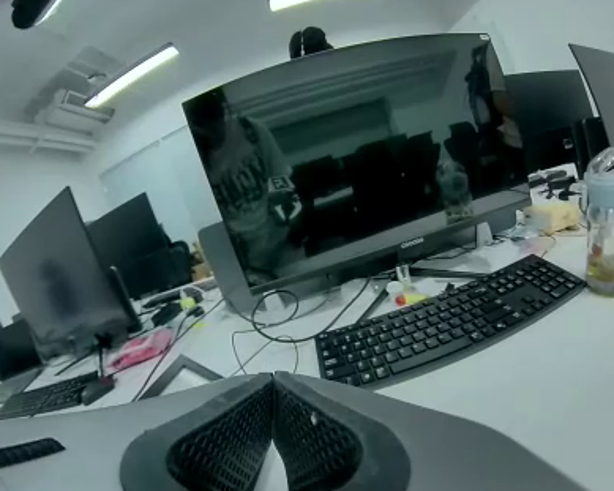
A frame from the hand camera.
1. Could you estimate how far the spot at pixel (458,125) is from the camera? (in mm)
About 372 millimeters.
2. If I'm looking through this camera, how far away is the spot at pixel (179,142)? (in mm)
About 2760 millimeters.
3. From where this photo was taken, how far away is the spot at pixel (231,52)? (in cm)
About 252.1 centimeters.
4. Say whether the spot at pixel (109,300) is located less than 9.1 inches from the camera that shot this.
No.
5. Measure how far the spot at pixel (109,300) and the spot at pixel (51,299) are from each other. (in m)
About 0.277 meters.
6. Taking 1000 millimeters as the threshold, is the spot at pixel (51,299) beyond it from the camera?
No.
